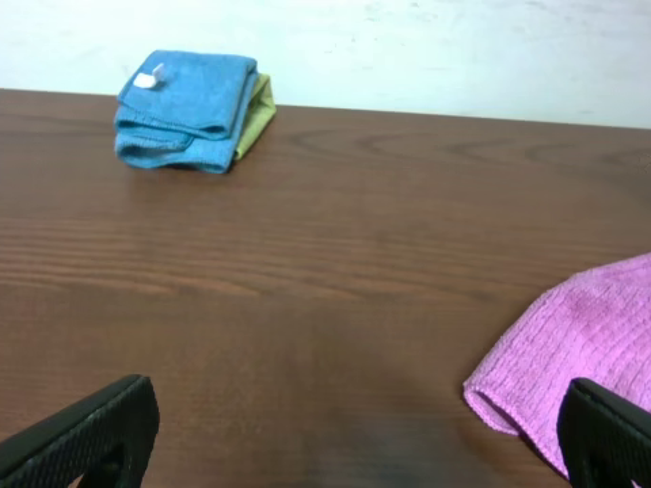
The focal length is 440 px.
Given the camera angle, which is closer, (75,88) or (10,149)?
(10,149)

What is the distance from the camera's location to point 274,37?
0.573m

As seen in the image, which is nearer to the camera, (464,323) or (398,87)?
(464,323)

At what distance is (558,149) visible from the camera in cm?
54.1

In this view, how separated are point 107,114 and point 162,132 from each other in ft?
0.564

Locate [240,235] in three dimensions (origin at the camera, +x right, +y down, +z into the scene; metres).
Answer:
(-0.072, -0.008, 0.386)

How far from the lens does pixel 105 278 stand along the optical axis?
0.340 m

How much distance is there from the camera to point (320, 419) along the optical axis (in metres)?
0.255

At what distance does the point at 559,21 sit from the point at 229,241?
1.645ft

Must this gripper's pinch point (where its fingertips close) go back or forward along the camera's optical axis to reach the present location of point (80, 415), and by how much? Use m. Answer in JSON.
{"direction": "back", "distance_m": 0.019}

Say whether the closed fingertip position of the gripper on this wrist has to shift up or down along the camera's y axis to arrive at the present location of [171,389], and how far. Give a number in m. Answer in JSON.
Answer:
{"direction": "down", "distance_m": 0.053}

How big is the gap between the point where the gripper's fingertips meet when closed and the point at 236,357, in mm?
206

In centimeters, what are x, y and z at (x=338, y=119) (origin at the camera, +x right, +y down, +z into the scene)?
(1.8, -16.3, 57.9)

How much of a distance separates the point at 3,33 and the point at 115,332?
506 mm

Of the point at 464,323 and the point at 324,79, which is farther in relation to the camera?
the point at 324,79

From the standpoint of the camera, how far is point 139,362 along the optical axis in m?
0.283

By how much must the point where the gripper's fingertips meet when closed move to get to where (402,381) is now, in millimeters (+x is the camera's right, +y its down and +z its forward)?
(43, 53, 181)

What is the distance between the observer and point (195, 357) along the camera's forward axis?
287mm

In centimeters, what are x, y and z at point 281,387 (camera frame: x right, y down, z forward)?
(-2.6, 8.8, 27.2)

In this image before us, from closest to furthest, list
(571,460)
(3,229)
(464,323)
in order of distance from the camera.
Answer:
(571,460)
(464,323)
(3,229)

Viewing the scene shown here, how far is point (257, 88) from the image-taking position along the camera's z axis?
0.535 metres

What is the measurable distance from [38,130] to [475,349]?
52.5 centimetres

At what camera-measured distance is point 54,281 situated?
33.6 cm

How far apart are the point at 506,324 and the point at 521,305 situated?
0.086 ft

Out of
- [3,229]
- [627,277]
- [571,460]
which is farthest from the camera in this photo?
[3,229]

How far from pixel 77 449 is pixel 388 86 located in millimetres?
598

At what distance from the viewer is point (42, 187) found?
1.414ft
